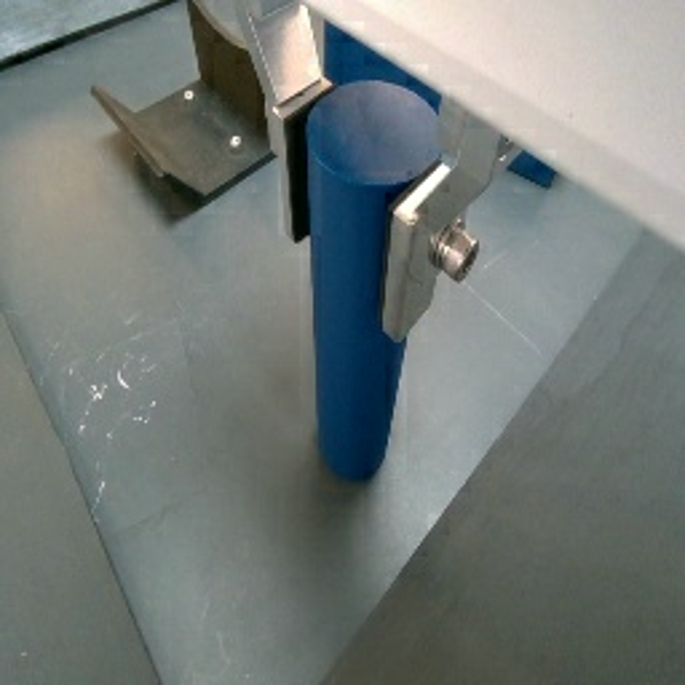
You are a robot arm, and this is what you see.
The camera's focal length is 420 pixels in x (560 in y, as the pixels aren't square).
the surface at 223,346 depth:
27.1 cm
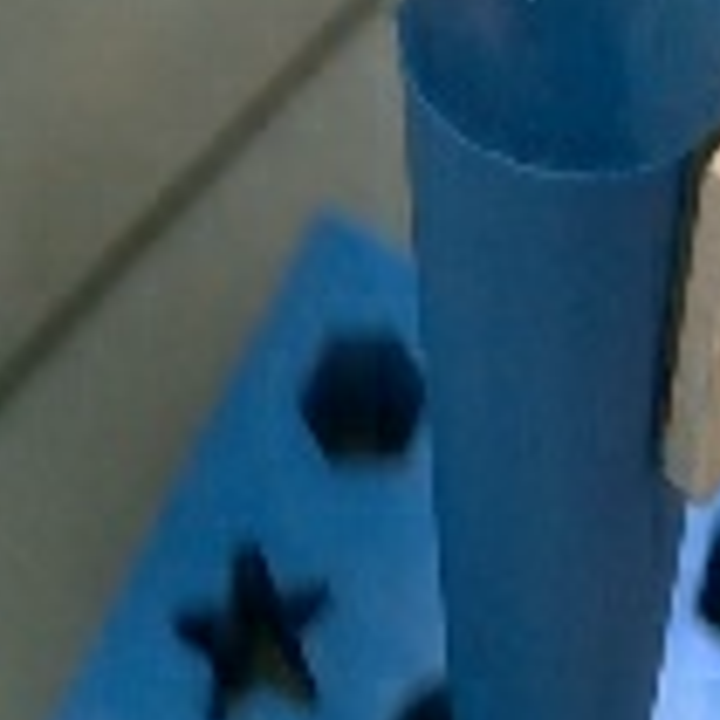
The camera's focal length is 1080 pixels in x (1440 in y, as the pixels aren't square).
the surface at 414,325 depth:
36.3 cm
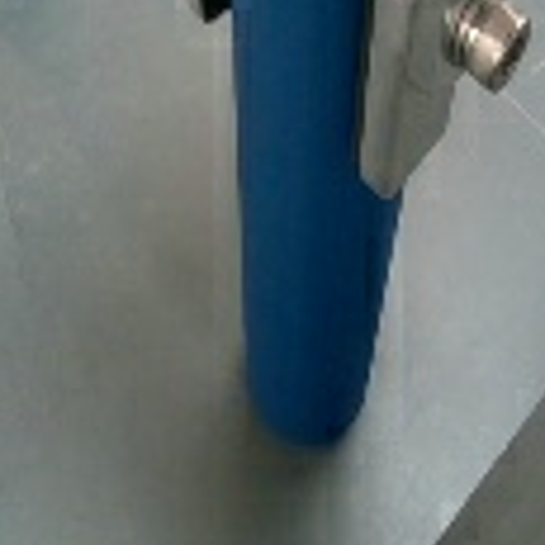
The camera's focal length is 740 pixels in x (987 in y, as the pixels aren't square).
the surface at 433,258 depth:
26.2 cm
